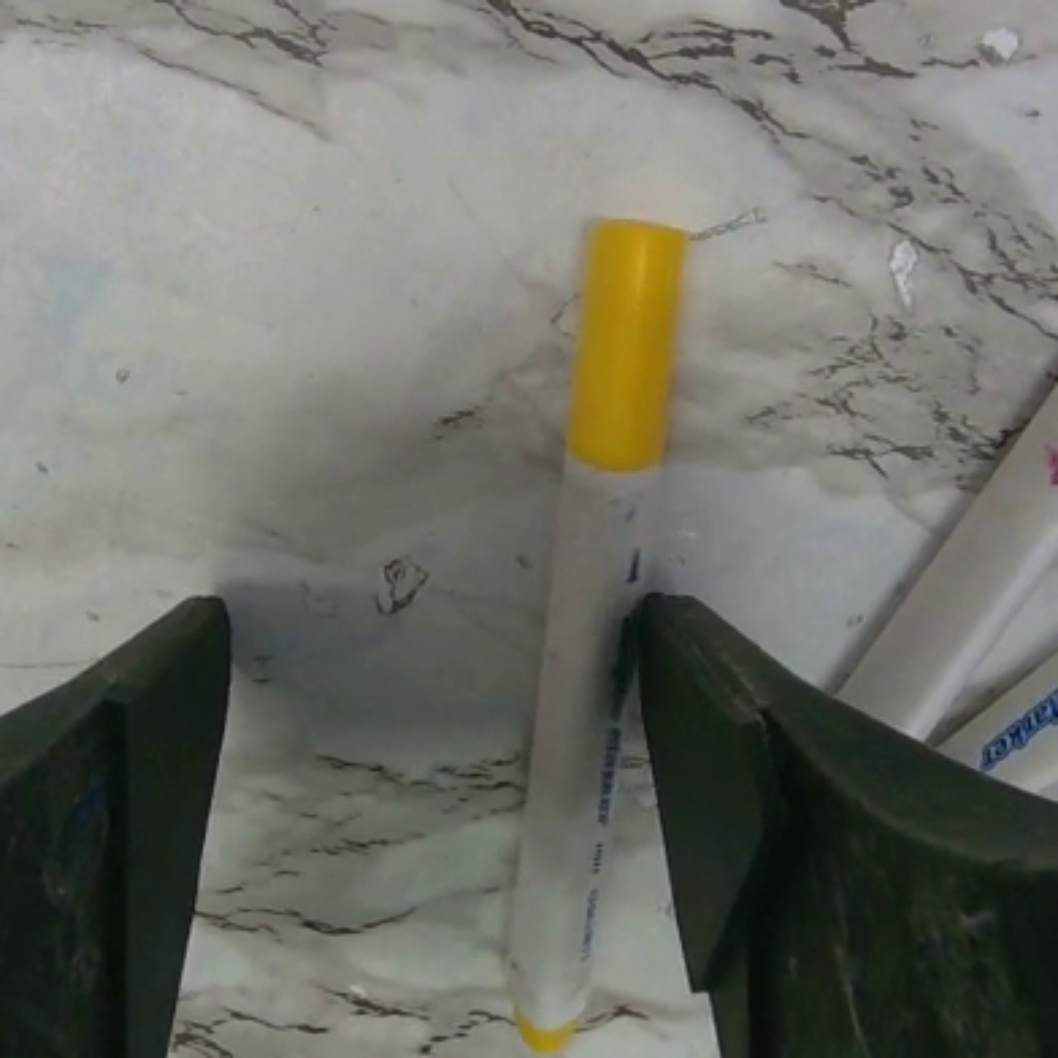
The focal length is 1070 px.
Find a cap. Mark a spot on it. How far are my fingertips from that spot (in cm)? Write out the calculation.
Where the fingertips would meet: at (435, 615), depth ≈ 14.9 cm
Cap: at (621, 399), depth ≈ 13.6 cm
Ahead = object depth - fingertip depth = 13.6 - 14.9 = -1.3 cm
Right of the fingertips ≈ 2.4 cm
Down from the fingertips ≈ -2.9 cm
Distance = sqrt(ahead^2 + right^2 + down^2) = sqrt((-1.3)^2 + 2.4^2 + (-2.9)^2) = 4.0 cm
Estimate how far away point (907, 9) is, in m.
0.130
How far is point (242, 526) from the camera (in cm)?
15.0
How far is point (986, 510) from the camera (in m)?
0.142
